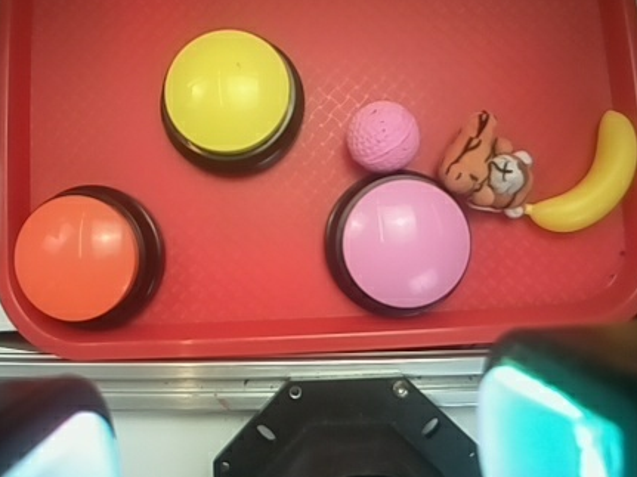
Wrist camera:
Let me know the depth of the pink ball. No need to be exact.

27 cm.

Estimate the camera's range to the spot at pixel (169, 369). No need to be exact.

29 cm.

camera to the pink button distance pls
No need to be exact.

27 cm.

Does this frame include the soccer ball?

Nope.

